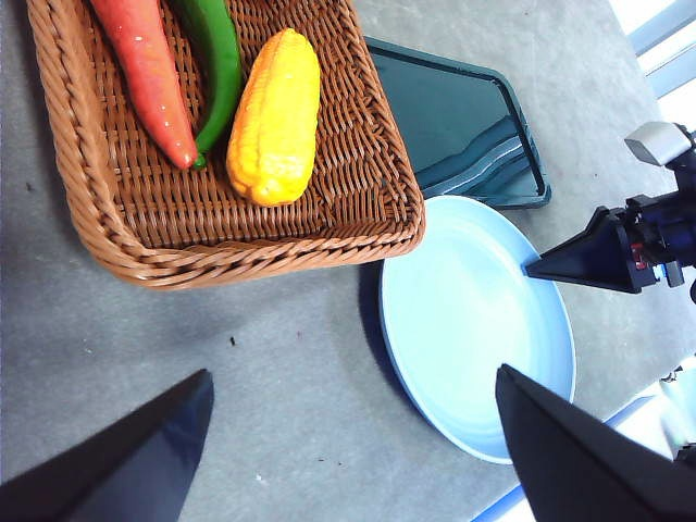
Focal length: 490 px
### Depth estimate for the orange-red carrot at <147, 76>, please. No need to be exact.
26 cm.

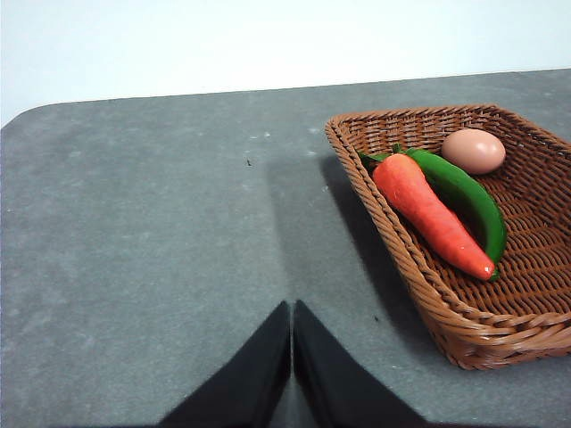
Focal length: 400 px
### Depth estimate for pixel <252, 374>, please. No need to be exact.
8 cm.

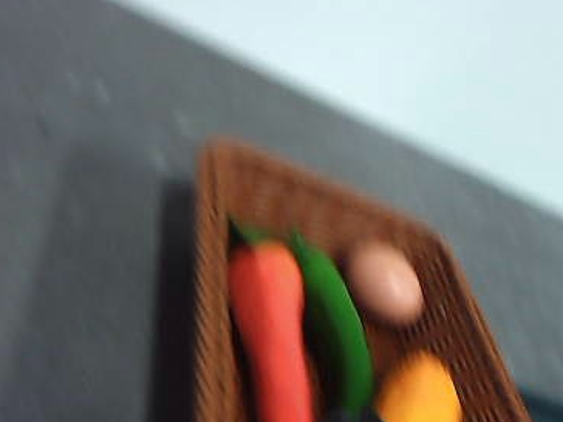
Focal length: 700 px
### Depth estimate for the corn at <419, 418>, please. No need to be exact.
33 cm.

